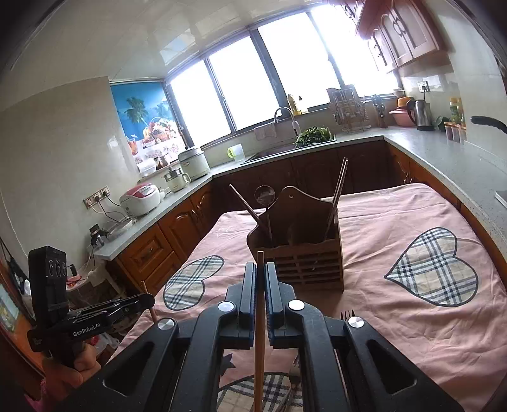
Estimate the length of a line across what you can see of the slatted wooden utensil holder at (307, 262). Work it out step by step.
Actual size ≈ 14.8 cm
Edge pixels: (246, 239), (340, 238)
Size in the image = √((340 - 246)² + (239 - 238)²) = 94 px
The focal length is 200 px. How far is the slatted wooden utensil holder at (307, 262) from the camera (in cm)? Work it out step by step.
Distance = focal length × actual size / size in the image = 200 × 14.8 / 94 = 31.5 cm
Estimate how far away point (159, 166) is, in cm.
179.8
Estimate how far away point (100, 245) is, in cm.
104.2
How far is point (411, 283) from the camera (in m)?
0.244
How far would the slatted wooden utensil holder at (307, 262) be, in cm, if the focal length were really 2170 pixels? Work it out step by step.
Distance = focal length × actual size / size in the image = 2170 × 14.8 / 94 = 341.7 cm
